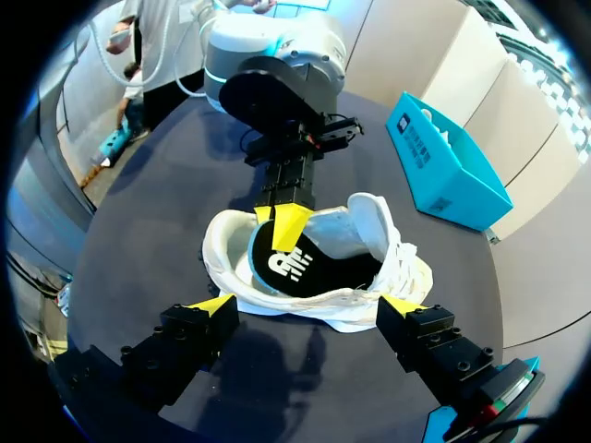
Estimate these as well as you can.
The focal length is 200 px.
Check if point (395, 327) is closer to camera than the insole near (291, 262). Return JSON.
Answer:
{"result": true}
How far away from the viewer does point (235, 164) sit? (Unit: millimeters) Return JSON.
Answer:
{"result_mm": 319}
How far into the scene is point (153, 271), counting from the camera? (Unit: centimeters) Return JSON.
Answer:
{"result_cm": 19.8}
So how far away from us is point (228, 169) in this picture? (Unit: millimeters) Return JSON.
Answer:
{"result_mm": 310}
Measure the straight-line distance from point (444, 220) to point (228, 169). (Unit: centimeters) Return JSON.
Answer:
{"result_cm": 47.7}
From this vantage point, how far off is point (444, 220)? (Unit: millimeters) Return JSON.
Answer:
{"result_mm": 381}
